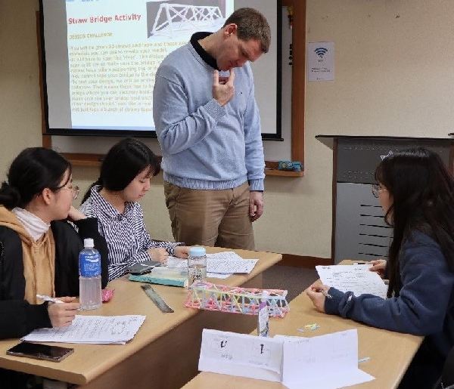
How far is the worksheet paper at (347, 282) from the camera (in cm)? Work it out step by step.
Endpoints: (320, 280), (387, 285)
Physical span ~ 22.7 cm
Apparent span = sqrt((387 - 320)**2 + (285 - 280)**2) = 67 px
Focal length ~ 570 px
Distance = focal length * physical span / apparent span = 570 * 22.7 / 67 = 193.1 cm
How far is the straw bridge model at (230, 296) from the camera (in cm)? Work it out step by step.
Endpoints: (187, 294), (289, 306)
Physical span ~ 29.9 cm
Apparent span = sqrt((289 - 187)**2 + (306 - 294)**2) = 103 px
Distance = focal length * physical span / apparent span = 570 * 29.9 / 103 = 165.5 cm
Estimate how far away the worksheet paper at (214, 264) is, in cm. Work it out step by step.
Endpoints: (175, 267), (258, 259)
Physical span ~ 31.1 cm
Apparent span = sqrt((258 - 175)**2 + (267 - 259)**2) = 83 px
Distance = focal length * physical span / apparent span = 570 * 31.1 / 83 = 213.6 cm
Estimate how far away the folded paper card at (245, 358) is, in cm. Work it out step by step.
Endpoints: (200, 350), (282, 359)
Physical span ~ 18.9 cm
Apparent span = sqrt((282 - 200)**2 + (359 - 350)**2) = 82 px
Distance = focal length * physical span / apparent span = 570 * 18.9 / 82 = 131.4 cm
